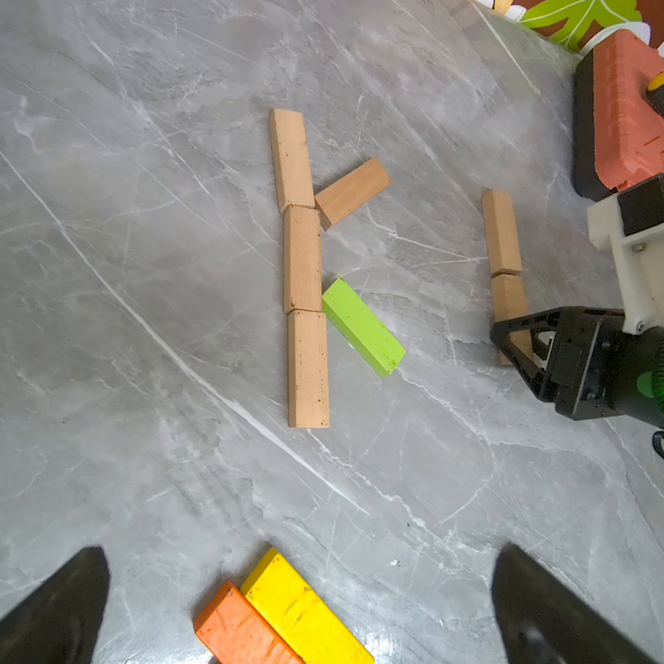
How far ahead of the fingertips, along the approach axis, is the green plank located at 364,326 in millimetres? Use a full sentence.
The forward offset of the green plank located at 364,326 from the gripper's fingertips along the gripper's pointing direction is 206 mm.
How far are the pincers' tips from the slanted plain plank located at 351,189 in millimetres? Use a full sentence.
The distance separating the slanted plain plank located at 351,189 from the fingertips is 280 mm.
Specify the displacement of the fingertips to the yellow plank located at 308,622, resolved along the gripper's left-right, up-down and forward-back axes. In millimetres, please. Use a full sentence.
Expressed in the hand's own frame, the displacement to the yellow plank located at 308,622 is 7 mm right, 153 mm down and 77 mm forward.
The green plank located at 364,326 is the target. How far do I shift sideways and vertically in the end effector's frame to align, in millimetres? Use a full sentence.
The in-plane displacement from the gripper axis to the green plank located at 364,326 amounts to 51 mm right and 32 mm down.
